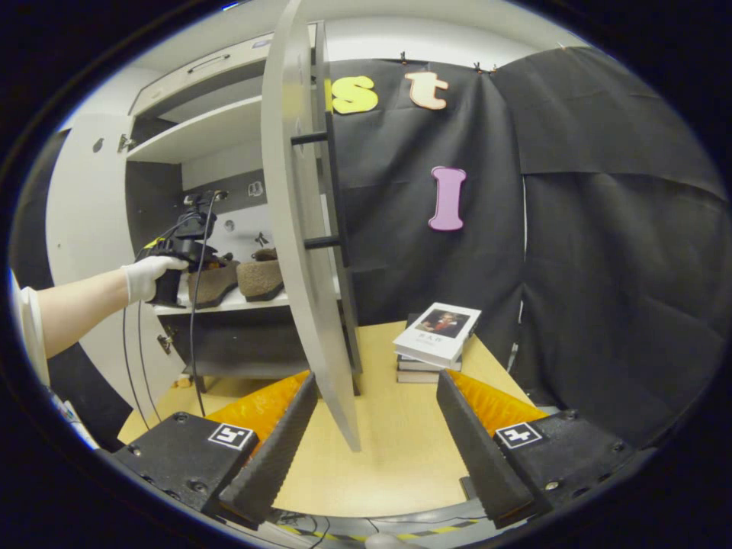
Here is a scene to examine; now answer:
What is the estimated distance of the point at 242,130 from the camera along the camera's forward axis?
1.481 feet

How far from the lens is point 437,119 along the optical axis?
798mm

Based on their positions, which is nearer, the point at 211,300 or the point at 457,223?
the point at 211,300

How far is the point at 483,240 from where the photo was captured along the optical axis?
0.923m

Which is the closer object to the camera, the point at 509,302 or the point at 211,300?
the point at 211,300

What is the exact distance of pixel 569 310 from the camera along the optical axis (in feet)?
2.259

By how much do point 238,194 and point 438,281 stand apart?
83.4 centimetres

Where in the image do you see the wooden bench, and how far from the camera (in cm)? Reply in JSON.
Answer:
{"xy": [387, 442], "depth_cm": 38.9}

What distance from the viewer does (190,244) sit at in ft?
1.096

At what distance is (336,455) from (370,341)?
46.8 centimetres

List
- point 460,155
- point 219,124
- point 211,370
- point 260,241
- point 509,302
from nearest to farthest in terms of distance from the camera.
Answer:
point 219,124 → point 211,370 → point 260,241 → point 460,155 → point 509,302

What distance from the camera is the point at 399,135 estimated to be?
820 mm

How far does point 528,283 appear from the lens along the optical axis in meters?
0.919

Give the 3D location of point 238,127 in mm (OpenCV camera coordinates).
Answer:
(-314, -409, 427)

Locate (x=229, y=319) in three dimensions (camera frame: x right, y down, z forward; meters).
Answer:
(-0.473, 0.170, 0.732)

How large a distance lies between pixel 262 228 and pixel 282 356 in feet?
1.366

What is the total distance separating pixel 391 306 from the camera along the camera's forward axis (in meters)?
1.017

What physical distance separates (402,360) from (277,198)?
0.555 metres
